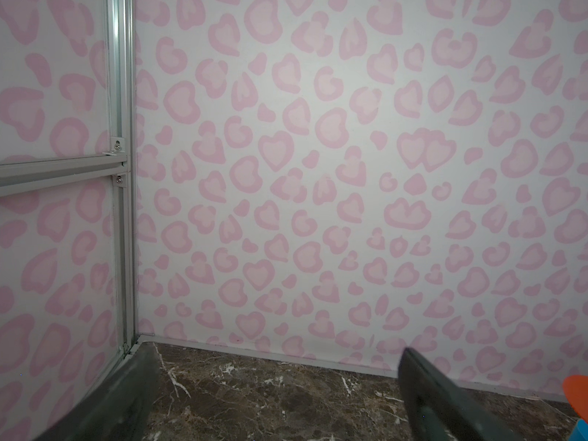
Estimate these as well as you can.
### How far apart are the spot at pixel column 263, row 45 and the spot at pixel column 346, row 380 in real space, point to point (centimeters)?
~68.2 cm

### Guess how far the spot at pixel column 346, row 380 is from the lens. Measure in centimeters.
~57.8 cm

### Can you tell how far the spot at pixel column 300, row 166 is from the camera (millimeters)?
~518 mm

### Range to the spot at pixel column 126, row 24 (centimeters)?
~40.9 cm

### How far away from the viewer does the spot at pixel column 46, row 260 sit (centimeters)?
~34.8 cm

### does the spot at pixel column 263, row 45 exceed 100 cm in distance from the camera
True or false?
False

